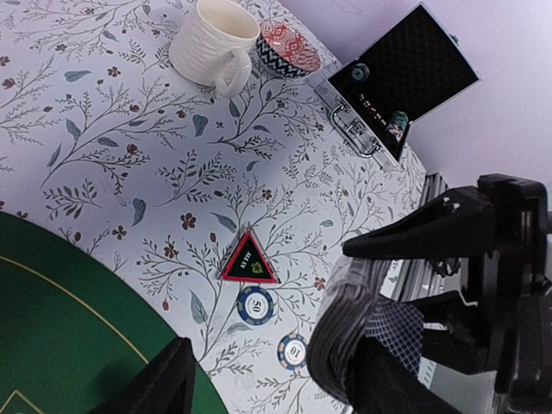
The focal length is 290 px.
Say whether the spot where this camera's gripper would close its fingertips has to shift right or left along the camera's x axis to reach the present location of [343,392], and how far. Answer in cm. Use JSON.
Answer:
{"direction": "right", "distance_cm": 2.4}

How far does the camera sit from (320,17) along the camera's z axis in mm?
625

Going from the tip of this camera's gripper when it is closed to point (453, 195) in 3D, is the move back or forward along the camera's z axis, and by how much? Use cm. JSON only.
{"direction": "forward", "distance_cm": 4.5}

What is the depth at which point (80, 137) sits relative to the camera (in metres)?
0.240

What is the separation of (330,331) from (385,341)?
37mm

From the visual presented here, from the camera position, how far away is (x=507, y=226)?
0.107 m

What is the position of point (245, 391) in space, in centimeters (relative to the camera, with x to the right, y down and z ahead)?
(-2.7, 17.6, 23.7)

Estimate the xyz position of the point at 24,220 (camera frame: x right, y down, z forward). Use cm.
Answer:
(-20.9, 1.4, 18.5)

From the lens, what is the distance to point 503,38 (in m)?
0.420

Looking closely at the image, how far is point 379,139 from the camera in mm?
490

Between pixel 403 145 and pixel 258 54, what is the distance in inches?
13.20

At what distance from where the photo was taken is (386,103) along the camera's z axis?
60.6 centimetres

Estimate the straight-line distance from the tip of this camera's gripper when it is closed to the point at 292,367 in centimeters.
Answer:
21.6

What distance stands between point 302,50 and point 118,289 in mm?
451

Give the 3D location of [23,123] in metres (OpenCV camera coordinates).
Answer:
(-0.243, -0.078, 0.207)

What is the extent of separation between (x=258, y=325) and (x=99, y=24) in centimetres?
42.0

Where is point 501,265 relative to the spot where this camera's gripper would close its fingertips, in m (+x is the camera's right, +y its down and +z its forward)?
(0.100, -0.025, 0.007)

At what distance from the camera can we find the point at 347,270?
0.407 feet

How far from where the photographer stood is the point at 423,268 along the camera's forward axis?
0.478m

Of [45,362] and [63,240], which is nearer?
[45,362]

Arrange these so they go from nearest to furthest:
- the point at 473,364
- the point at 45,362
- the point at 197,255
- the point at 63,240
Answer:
the point at 473,364, the point at 45,362, the point at 63,240, the point at 197,255

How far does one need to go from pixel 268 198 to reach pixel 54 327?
258mm

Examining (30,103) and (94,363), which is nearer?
(94,363)

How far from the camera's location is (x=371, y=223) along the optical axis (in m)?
0.437

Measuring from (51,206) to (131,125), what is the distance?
0.119m

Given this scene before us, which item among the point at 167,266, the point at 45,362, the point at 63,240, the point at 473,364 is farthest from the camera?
the point at 167,266

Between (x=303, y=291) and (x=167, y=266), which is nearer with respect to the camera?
(x=167, y=266)
